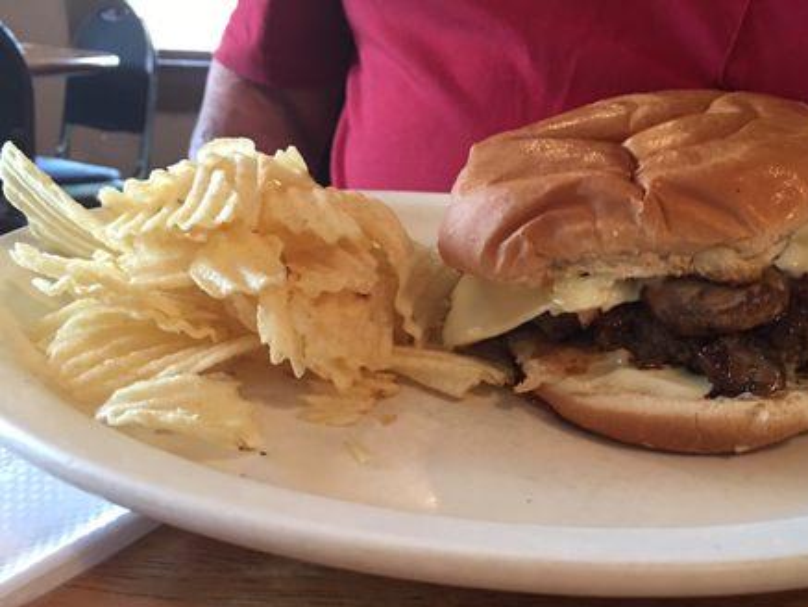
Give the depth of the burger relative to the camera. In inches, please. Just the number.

16.9

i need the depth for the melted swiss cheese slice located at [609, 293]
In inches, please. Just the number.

17.0

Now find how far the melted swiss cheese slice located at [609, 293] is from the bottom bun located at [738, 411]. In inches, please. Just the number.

2.0

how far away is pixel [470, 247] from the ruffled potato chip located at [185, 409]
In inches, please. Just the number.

4.0

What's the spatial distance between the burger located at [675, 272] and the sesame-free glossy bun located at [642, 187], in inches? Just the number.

1.0

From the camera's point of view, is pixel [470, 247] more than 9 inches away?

Yes

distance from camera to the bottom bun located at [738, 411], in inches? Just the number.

16.5

